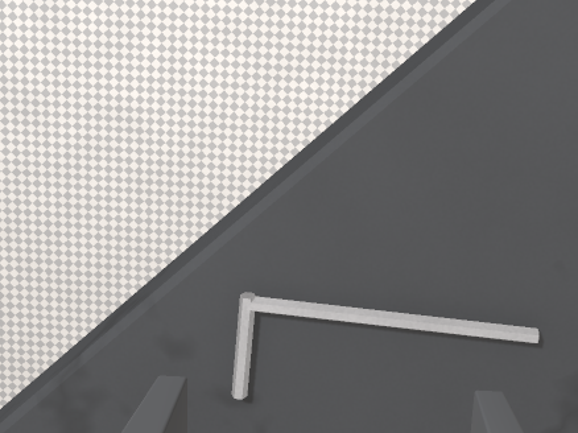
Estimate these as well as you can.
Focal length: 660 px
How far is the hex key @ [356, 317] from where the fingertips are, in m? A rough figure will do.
0.05 metres.

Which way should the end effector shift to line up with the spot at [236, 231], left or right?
Left.

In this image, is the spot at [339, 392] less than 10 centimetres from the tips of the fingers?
Yes.

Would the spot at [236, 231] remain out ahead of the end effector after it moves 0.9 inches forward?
Yes.

